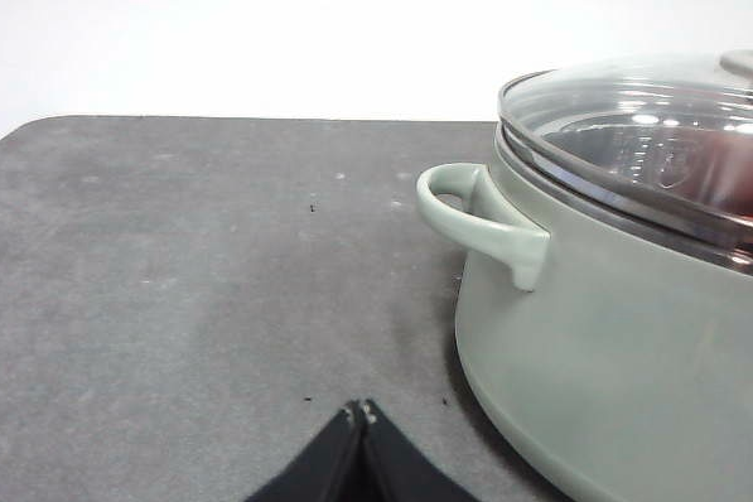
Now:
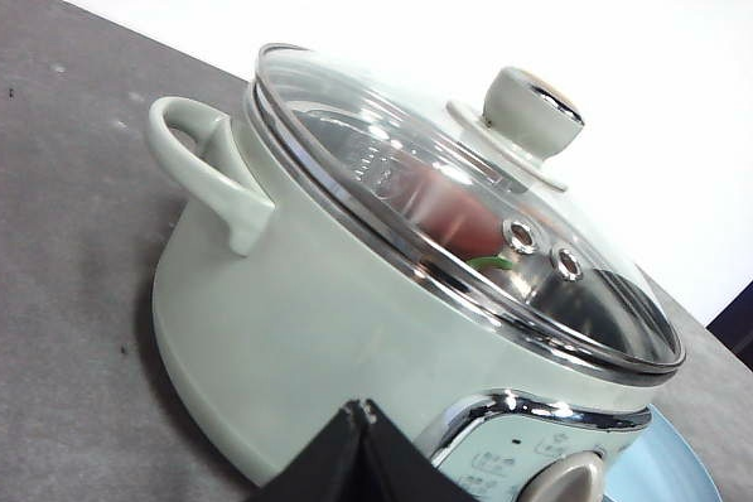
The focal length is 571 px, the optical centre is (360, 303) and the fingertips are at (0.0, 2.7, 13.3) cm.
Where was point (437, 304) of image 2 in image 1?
out of view
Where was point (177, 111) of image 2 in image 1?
[439, 178]
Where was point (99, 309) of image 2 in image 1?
[416, 369]
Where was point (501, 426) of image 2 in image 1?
out of view
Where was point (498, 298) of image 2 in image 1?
out of view
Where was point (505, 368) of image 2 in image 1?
out of view
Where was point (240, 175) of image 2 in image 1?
[508, 216]
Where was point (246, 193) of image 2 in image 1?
[517, 231]
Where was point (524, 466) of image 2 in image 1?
out of view
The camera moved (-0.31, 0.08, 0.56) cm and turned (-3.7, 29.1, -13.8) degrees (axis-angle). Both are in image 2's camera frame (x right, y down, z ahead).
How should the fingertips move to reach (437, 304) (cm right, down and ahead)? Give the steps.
Same point in image 1: out of view, so can't triangulate
Depth by eye ~ 18.3 cm
Right of the camera = (x - centre x) * depth / focal length = (437 - 360) * 18.3 / 571 = 2.5 cm
Down from the camera = (y - centre y) * depth / focal length = (304 - 303) * 18.3 / 571 = 0.0 cm
From the fingertips = (right, down, depth) - fingertips = (2.5, 0.0, 18.3) - (0.0, 2.7, 13.3) = (2.5, -2.7, 5.0) cm
Would closing now pinch that exact spot? no
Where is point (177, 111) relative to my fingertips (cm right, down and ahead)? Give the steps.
Same point in image 1: (439, 178)
Lens distortion: small
With the camera's turn undone = (439, 178) rotated by (3.7, -29.1, 13.8) degrees = (176, 118)
Disparity in y = 118 - 111 = 7 px, too small to triangulate
Depth by eye ~ 22.5 cm
Right of the camera = (x - centre x) * depth / focal length = (177 - 360) * 22.5 / 571 = -7.2 cm
Down from the camera = (y - centre y) * depth / focal length = (111 - 303) * 22.5 / 571 = -7.6 cm
From the fingertips = (right, down, depth) - fingertips = (-7.2, -7.6, 22.5) - (0.0, 2.7, 13.3) = (-7.2, -10.3, 9.2) cm
Would closing now pinch that exact spot? no
